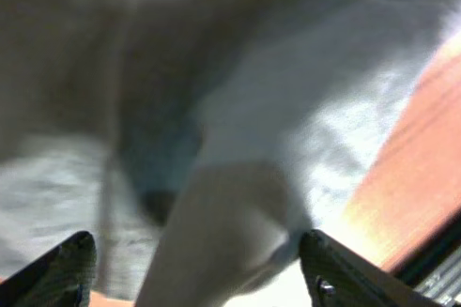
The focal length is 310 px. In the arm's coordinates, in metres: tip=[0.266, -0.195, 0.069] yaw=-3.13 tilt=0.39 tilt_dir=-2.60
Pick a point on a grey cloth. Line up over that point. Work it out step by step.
Grey cloth: at (231, 73)
Going straight down, the gripper lands at: (153, 170)
Gap right in the picture ~ 0.040 m
Gap up in the picture ~ 0.049 m
Picture right, in the arm's axes = (cos(yaw), sin(yaw)) = (cos(-3.13), sin(-3.13)) = (-1.000, -0.012)
Picture up, in the arm's axes = (-sin(yaw), cos(yaw)) = (0.012, -1.000)
Move = gap right * picture right + gap up * picture up = 0.040 * (-1.000, -0.012) + 0.049 * (0.012, -1.000) = (-0.039, -0.049) m
New position = tip + move = (0.266, -0.195) + (-0.039, -0.049) = (0.227, -0.244) m
Length of the move = sqrt((-0.039)**2 + (-0.049)**2) = 0.063 m
Lined up already (within 0.02 m)? 0.063 >= 0.02, so no
